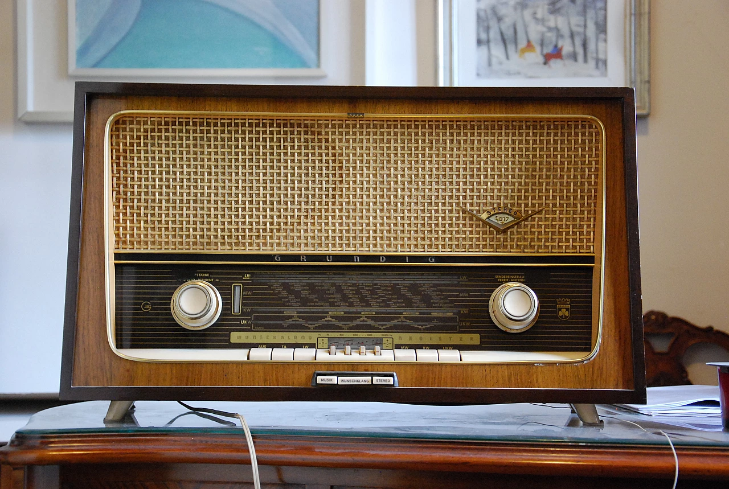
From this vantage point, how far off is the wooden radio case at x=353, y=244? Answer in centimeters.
around 83.5 centimeters

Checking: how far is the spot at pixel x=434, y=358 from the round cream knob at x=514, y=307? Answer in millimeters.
around 103 millimeters

